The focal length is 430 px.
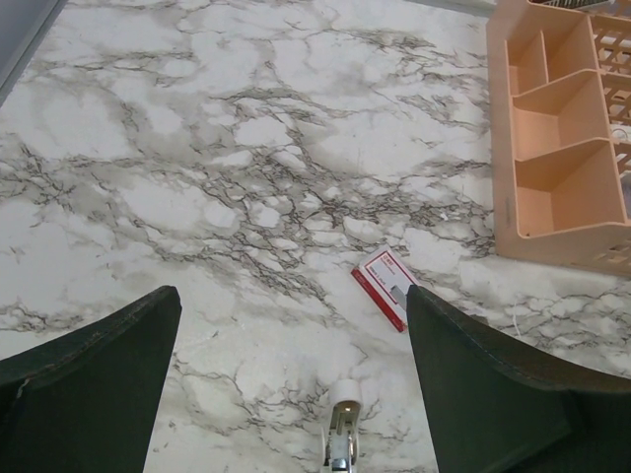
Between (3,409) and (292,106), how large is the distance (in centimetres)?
43.0

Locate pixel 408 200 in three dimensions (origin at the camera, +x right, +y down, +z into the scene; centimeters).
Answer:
(9.2, -3.6, 42.3)

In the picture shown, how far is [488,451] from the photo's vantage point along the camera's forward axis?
83 mm

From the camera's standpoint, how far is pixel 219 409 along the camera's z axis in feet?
1.083

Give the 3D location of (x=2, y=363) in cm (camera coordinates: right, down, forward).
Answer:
(-6.0, 2.4, 8.0)

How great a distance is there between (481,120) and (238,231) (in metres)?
0.295

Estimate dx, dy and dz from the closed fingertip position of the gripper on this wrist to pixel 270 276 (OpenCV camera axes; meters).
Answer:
(-0.031, 0.015, 0.230)

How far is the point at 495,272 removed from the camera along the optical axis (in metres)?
0.399

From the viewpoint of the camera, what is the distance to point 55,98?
1.435 feet

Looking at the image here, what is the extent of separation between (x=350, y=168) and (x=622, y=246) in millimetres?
252

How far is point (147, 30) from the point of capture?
0.486 m

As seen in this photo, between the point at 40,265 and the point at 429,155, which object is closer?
the point at 40,265

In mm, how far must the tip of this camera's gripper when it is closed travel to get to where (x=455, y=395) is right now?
66

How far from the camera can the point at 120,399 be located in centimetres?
10.1

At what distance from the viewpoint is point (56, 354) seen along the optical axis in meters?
0.085

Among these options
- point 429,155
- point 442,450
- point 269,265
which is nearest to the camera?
point 442,450

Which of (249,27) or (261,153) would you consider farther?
(249,27)

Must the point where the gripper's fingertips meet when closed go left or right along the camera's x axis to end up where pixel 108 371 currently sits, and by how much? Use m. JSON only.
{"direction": "left", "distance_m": 0.038}

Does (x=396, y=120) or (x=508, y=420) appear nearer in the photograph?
(x=508, y=420)

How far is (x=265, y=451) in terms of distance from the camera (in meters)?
0.321

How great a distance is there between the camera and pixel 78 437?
0.271 feet

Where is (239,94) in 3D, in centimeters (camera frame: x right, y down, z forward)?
(-8.2, -15.3, 45.9)

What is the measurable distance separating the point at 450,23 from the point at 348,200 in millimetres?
295

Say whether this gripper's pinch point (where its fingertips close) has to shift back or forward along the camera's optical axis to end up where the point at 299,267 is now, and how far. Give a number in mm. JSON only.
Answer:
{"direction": "forward", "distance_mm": 236}

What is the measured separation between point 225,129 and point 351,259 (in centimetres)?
18.8

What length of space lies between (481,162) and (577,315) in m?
0.176

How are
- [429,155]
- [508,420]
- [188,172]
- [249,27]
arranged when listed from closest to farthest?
1. [508,420]
2. [188,172]
3. [429,155]
4. [249,27]
